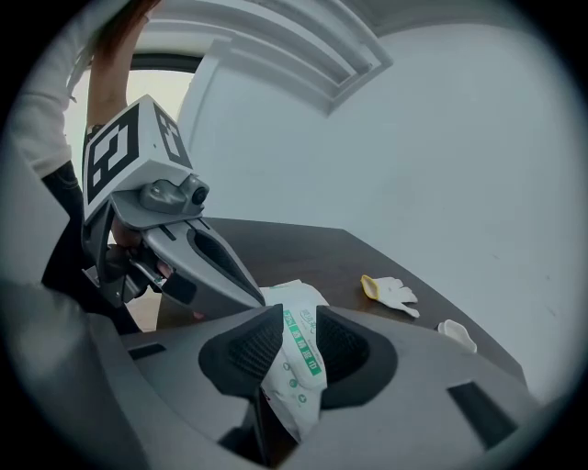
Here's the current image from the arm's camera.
depth reading for the spot at <348, 336> - 3 in.
measured depth of the spot at <306, 192> - 48 in.
depth to the spot at <349, 179> - 33 in.
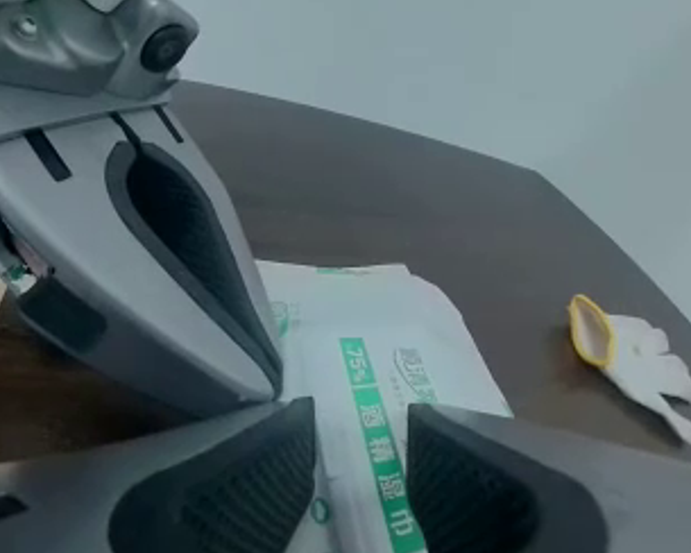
depth reading for the spot at <41, 313> - 3 in.
measured depth of the spot at <515, 41> - 30 in.
depth to the spot at <202, 368> - 4 in.
